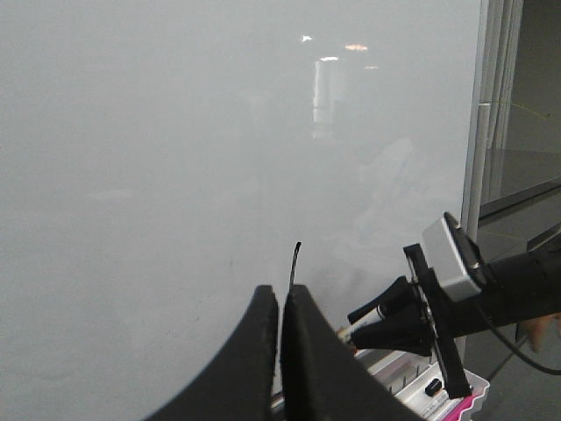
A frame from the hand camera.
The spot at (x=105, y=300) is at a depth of 30.7 cm.
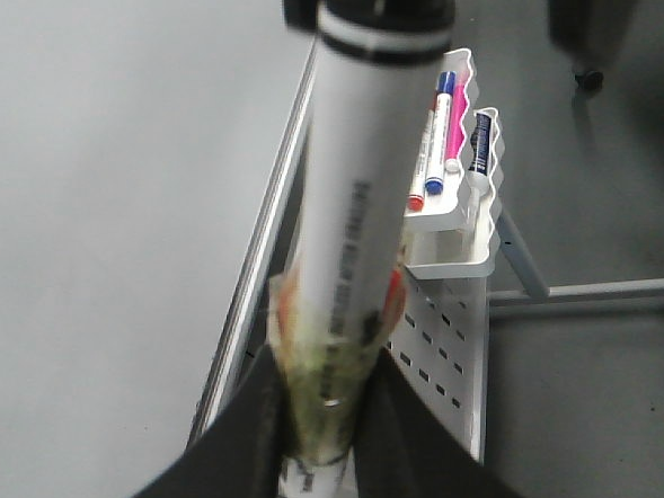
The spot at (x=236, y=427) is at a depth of 8.2 cm.
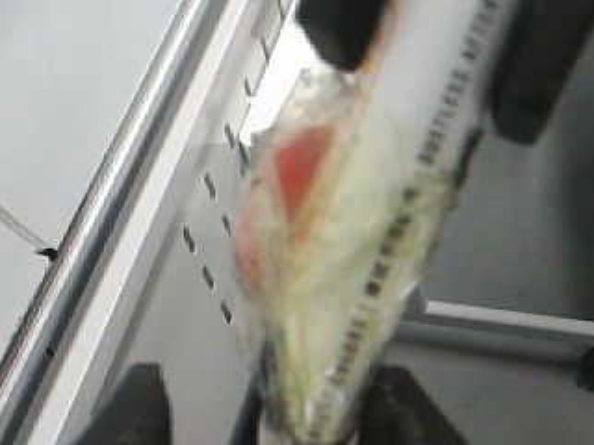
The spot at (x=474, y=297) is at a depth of 132.0 cm.
